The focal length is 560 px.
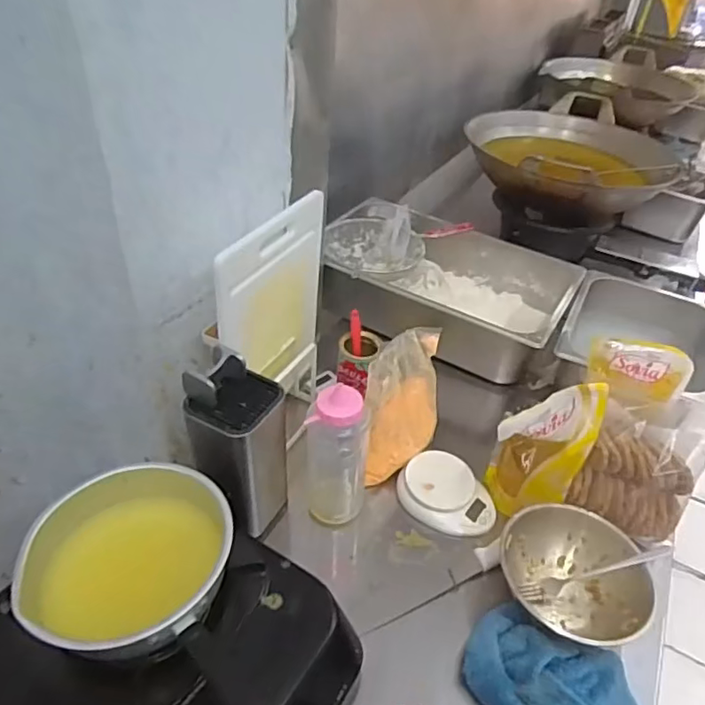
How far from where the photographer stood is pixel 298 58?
0.795 m

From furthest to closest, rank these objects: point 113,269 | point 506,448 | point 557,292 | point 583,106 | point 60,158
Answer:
1. point 583,106
2. point 557,292
3. point 506,448
4. point 113,269
5. point 60,158

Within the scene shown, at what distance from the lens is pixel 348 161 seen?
1392 mm

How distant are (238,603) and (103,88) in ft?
1.779

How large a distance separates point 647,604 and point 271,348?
62.2 centimetres

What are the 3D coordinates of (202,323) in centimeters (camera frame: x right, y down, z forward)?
(-22.3, -4.3, 84.8)

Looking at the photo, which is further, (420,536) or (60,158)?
(420,536)

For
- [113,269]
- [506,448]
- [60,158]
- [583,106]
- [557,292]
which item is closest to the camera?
[60,158]

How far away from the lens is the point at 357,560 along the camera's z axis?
966mm

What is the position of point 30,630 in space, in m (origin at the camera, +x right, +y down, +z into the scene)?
(-0.274, 0.237, 0.487)

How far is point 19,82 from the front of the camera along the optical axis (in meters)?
0.577

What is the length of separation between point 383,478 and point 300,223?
40.8cm

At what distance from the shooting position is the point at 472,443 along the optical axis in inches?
40.55

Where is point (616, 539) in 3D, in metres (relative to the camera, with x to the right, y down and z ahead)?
(0.364, 0.258, 0.755)

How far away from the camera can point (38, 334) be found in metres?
0.757

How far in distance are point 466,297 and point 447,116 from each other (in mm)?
937

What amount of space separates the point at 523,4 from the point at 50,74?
2.190 meters

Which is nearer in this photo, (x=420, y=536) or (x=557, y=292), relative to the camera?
(x=420, y=536)

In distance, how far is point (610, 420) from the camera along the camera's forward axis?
804mm

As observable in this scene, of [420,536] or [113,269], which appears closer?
[113,269]

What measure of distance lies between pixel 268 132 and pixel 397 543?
613 mm

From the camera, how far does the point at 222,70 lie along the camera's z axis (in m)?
0.686

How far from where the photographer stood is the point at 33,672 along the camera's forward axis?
22.65 inches
